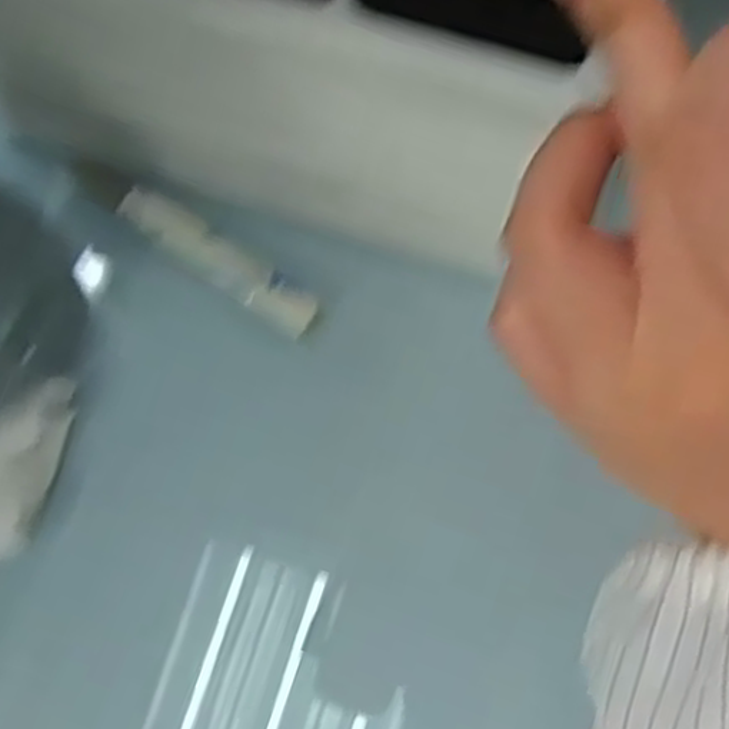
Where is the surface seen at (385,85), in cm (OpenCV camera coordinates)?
(0.5, -6.8, 25.6)

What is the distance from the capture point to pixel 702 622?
20.6cm

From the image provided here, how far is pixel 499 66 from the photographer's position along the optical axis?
0.244 m

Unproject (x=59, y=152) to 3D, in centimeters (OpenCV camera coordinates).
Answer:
(-10.5, -7.3, 35.7)

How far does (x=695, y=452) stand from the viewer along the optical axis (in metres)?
0.196

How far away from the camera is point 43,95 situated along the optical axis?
331 millimetres

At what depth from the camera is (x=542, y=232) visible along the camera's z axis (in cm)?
20.5

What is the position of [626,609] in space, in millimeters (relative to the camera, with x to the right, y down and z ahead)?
(57, 54, 226)

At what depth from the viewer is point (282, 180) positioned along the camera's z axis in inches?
12.87

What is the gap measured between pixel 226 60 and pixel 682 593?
0.168 meters

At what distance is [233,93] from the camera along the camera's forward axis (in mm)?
282

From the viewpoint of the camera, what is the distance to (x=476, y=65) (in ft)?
0.803

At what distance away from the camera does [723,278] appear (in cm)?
17.9
